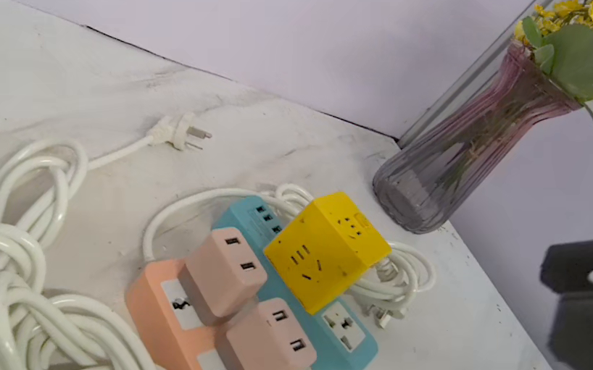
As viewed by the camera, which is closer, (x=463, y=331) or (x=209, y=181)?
(x=209, y=181)

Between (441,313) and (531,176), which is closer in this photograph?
(441,313)

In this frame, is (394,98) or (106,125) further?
(394,98)

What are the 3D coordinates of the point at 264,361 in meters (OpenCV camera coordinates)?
(-0.021, 0.098, 0.286)

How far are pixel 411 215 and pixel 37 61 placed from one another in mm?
485

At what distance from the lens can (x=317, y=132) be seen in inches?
28.38

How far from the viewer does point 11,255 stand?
223 millimetres

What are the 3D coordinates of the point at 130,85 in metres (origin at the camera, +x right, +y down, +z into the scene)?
(-0.174, -0.097, 0.489)

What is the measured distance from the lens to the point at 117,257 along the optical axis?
0.329 meters

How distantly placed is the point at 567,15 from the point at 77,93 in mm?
502

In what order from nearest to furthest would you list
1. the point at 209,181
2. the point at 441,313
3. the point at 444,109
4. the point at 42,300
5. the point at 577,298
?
the point at 577,298
the point at 42,300
the point at 209,181
the point at 441,313
the point at 444,109

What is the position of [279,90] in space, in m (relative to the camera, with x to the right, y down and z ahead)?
(-0.032, -0.121, 0.697)

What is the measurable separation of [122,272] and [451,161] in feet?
1.505

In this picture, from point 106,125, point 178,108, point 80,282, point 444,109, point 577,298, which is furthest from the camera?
point 444,109

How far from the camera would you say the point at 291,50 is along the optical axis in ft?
2.158

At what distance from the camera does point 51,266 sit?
28.8cm

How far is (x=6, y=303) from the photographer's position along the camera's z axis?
20.5 centimetres

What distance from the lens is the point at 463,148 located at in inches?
25.67

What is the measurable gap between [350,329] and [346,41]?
406 millimetres

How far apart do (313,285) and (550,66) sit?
351mm

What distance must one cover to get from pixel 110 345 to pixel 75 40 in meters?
0.340

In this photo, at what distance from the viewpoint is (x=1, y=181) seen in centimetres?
29.7

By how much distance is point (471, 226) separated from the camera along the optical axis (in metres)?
0.823
